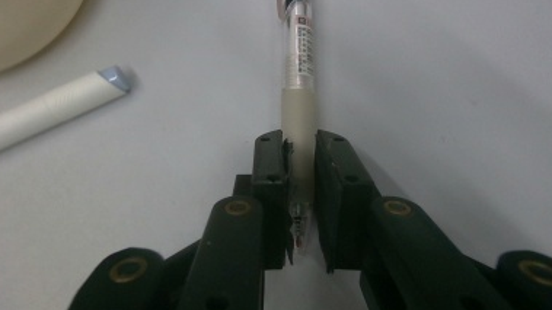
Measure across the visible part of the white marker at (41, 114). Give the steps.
Real span ≈ 1.2 cm
Edges: (34, 99), (48, 129)
Apparent span = √((48 - 34)² + (129 - 99)²) = 33 px
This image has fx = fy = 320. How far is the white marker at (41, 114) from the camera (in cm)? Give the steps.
Distance = focal length · real span / apparent span = 320 · 1.2 / 33 = 11.6 cm
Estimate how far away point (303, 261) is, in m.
0.098
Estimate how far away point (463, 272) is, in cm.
5.1
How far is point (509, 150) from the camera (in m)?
0.108
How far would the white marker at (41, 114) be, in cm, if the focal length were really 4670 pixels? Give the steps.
Distance = focal length · real span / apparent span = 4670 · 1.2 / 33 = 169.8 cm
